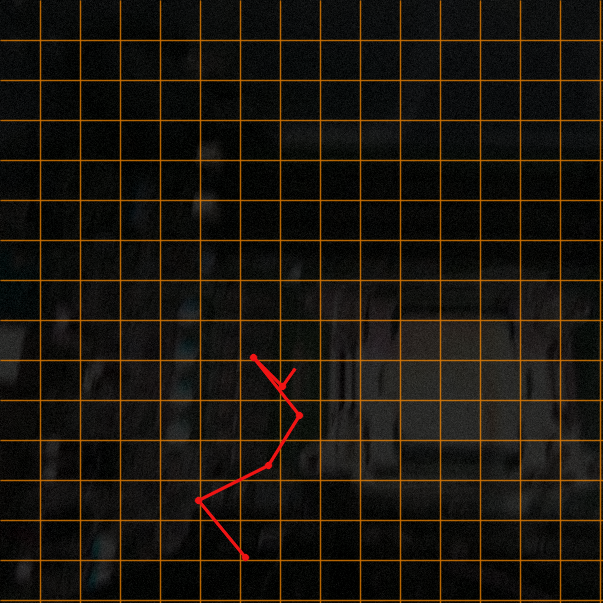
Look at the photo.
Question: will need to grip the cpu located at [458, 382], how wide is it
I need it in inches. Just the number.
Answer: 1.8

